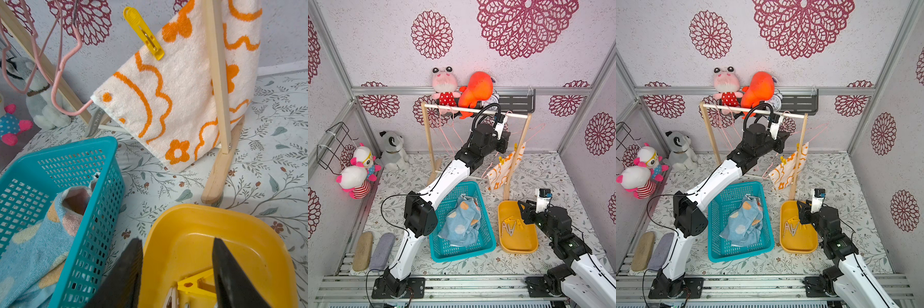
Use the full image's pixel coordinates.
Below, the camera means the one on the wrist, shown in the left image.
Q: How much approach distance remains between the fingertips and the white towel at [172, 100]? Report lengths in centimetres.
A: 19.5
